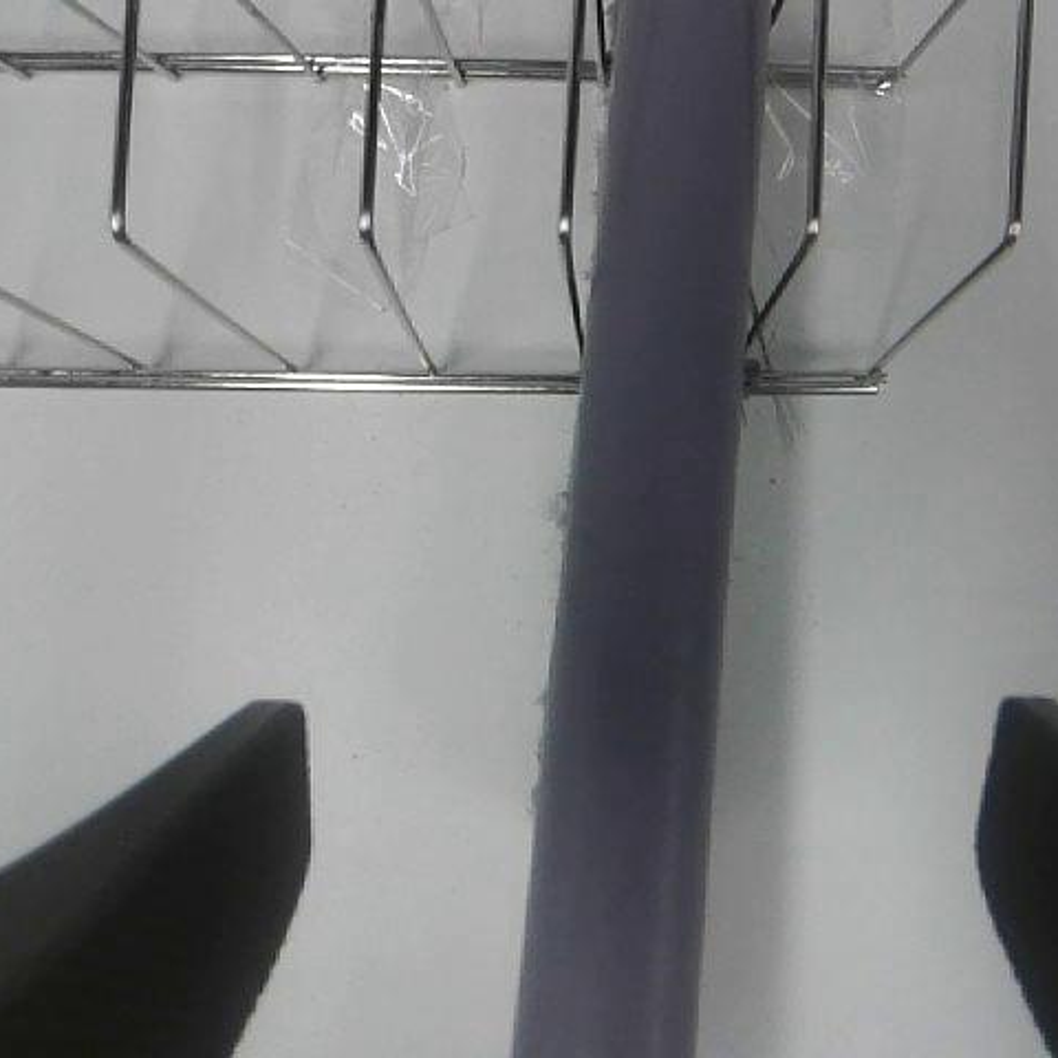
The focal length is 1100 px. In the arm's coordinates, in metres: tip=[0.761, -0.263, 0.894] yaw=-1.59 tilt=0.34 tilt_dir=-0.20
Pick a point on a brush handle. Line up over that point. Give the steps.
Brush handle: at (646, 552)
Where the gripper would land: (618, 678)
Error right in the image ≈ 0.005 m
Error up in the image ≈ 0.020 m
Image right, in the arm's axes = (cos(yaw), sin(yaw)) = (cos(-1.59), sin(-1.59)) = (-0.019, -1.000)
Image up, in the arm's axes = (-sin(yaw), cos(yaw)) = (1.000, -0.019)
Move = error right × image right + error up × image up = 0.005 × (-0.019, -1.000) + 0.020 × (1.000, -0.019) = (0.020, -0.005) m
Goal = tip + move = (0.761, -0.263) + (0.020, -0.005) = (0.781, -0.268) m
Length of the move = √(0.020² + (-0.005)²) = 0.021 m
Lined up before the move (within 0.02 m)? 0.021 ≥ 0.02, so no
